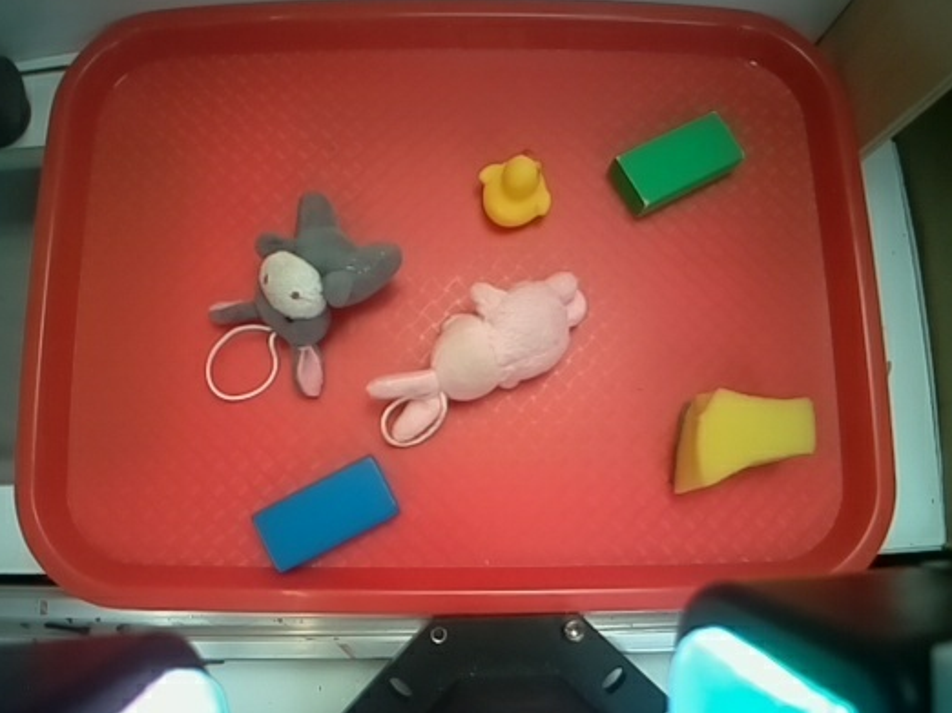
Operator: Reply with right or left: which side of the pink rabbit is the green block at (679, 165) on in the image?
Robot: right
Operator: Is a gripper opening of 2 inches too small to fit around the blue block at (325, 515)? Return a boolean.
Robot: false
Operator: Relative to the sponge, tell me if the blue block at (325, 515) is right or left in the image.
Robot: left
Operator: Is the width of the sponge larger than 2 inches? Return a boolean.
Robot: false
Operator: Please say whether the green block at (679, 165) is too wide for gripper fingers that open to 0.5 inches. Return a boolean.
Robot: true
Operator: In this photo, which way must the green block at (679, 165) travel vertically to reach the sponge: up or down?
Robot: down
